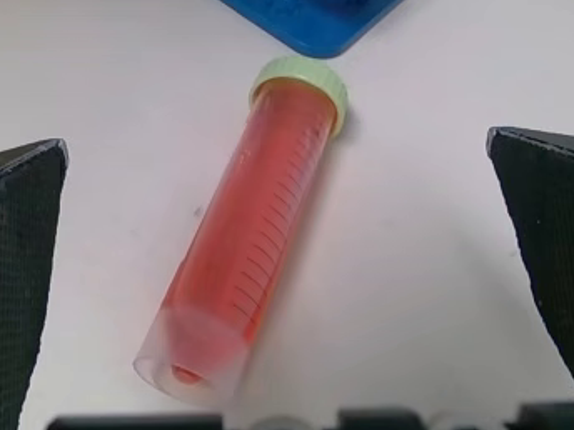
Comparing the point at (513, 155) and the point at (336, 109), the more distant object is the point at (336, 109).
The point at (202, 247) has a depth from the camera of 7.4 in.
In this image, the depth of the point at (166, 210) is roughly 8.5 in.
